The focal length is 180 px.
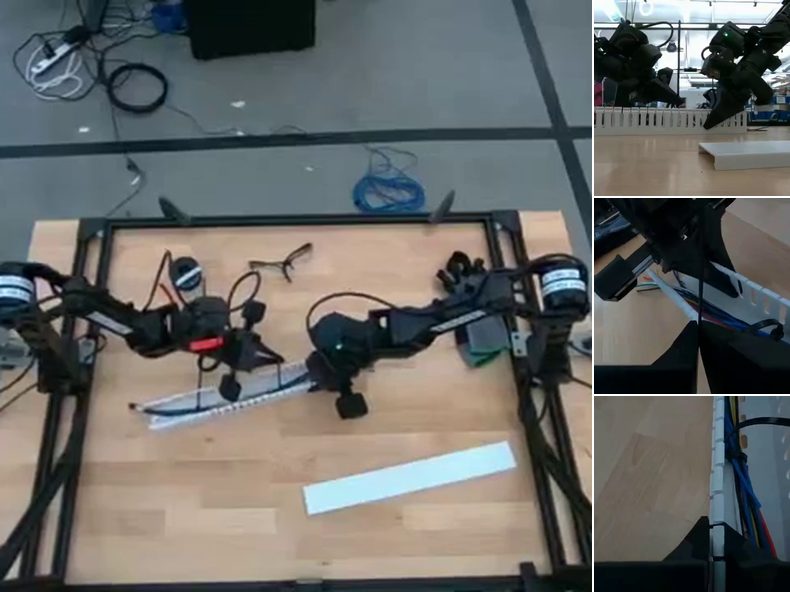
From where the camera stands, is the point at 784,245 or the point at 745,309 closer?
the point at 745,309

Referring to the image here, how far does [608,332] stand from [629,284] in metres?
0.095

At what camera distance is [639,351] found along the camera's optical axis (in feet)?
0.611

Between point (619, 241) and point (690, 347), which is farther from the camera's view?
point (619, 241)

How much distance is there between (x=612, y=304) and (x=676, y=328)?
127 millimetres

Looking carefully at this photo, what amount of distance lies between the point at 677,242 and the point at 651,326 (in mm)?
100

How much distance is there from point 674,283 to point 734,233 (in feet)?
0.354

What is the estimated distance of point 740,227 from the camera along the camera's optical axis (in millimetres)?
246

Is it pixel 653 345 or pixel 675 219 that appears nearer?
pixel 675 219

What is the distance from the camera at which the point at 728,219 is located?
27.1 cm

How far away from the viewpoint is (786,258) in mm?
185

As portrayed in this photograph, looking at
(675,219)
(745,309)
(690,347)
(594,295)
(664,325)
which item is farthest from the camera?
(594,295)

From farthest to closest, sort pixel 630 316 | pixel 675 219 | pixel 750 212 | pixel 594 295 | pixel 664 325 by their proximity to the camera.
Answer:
pixel 594 295 → pixel 750 212 → pixel 630 316 → pixel 664 325 → pixel 675 219

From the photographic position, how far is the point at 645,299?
0.768ft

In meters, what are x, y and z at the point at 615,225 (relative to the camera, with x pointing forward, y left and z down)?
(0.386, 0.173, -0.158)

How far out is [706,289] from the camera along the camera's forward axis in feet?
0.677

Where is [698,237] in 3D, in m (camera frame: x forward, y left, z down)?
(0.160, -0.005, -0.053)

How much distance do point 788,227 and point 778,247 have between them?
0.035 meters

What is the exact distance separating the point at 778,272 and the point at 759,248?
0.045 metres

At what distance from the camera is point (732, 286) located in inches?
6.79

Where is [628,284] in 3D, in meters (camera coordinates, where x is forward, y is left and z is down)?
(0.165, 0.061, -0.011)

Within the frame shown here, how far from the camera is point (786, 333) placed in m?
0.145

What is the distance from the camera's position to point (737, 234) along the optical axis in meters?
0.241
